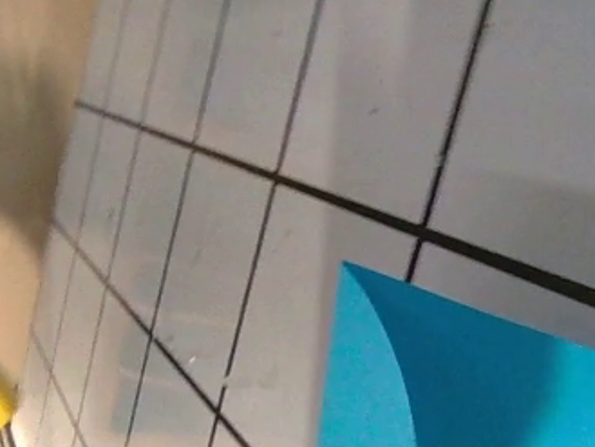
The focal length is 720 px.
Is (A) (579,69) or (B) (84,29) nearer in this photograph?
(A) (579,69)

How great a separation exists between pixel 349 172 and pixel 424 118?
0.039 m

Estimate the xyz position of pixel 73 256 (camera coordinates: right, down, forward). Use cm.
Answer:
(-16.6, 2.6, 56.8)

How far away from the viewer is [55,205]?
0.658 metres

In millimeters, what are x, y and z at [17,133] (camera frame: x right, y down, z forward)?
(-248, -78, 701)

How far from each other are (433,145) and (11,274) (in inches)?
23.69

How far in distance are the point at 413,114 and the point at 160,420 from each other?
0.708ft

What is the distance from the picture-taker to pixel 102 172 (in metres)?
0.531

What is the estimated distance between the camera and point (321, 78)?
27.1cm

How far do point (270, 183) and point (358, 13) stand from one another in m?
0.074

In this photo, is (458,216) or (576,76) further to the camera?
(458,216)

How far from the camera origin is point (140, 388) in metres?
0.387

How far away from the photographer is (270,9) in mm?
323

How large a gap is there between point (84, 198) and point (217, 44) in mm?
234

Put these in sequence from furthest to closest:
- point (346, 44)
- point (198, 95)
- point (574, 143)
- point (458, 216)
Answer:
point (198, 95) > point (346, 44) > point (458, 216) > point (574, 143)

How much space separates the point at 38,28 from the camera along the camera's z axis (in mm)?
694

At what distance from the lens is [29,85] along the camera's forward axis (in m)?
0.699

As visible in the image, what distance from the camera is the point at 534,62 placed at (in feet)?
0.574

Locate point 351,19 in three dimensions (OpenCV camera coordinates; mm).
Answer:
(20, -71, 259)

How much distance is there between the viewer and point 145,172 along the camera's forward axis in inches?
17.38

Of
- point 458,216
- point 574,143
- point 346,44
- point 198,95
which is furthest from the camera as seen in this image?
point 198,95

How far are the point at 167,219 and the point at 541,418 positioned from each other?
307 mm

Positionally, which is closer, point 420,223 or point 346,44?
point 420,223
